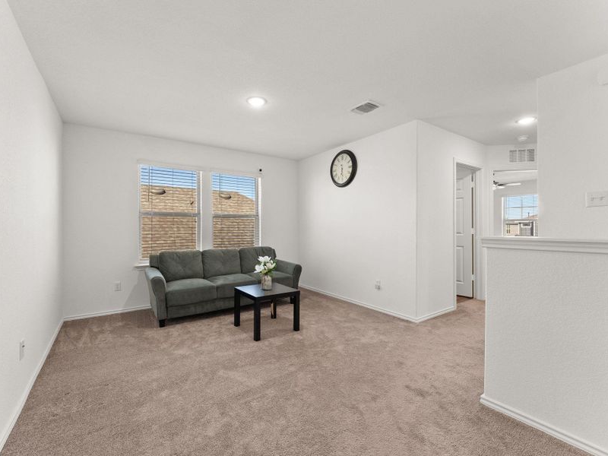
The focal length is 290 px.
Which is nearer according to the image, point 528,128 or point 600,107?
point 600,107

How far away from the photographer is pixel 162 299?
11.2 ft

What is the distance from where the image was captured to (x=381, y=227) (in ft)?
14.1

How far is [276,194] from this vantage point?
5.70 metres

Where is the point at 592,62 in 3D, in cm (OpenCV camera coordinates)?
(240, -138, 256)

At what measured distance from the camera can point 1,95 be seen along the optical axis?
162 cm

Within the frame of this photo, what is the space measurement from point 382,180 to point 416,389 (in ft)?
9.17

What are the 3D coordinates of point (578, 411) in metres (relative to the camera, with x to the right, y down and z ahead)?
(1.56, 1.04, 1.74)

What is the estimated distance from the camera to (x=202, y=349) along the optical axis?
2.84m

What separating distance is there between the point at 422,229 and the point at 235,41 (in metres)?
3.06

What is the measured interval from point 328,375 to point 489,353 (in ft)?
3.87

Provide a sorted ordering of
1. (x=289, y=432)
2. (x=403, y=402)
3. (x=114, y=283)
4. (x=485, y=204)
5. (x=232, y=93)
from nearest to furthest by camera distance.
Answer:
1. (x=289, y=432)
2. (x=403, y=402)
3. (x=232, y=93)
4. (x=114, y=283)
5. (x=485, y=204)

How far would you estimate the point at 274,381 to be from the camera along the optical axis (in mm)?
2282

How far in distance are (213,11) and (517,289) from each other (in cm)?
268

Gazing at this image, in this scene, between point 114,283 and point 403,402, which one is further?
point 114,283

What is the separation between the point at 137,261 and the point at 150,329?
4.18ft

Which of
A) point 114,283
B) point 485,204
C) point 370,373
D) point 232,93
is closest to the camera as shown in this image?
point 370,373

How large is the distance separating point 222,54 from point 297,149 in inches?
116

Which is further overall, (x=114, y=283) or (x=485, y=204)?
(x=485, y=204)

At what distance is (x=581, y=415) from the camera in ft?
5.69

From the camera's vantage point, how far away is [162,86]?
2784 millimetres

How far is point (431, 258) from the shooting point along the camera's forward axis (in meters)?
4.02

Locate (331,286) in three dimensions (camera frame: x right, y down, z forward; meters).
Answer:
(0.48, 1.04, 5.15)
